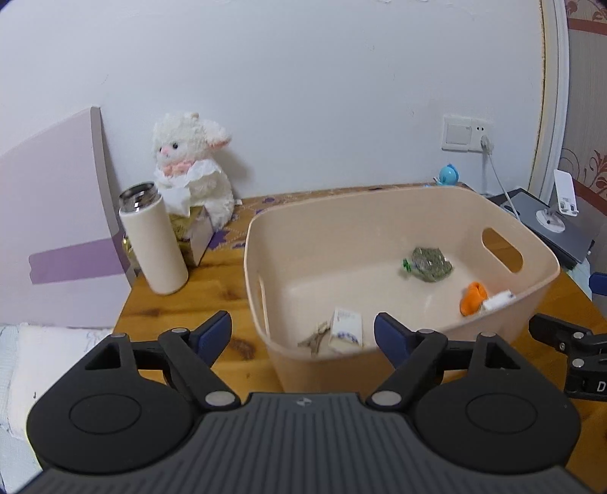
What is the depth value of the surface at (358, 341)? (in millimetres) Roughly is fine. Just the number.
247
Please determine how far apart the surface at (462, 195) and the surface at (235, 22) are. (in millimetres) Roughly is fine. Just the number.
500
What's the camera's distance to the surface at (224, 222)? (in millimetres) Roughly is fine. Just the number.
512
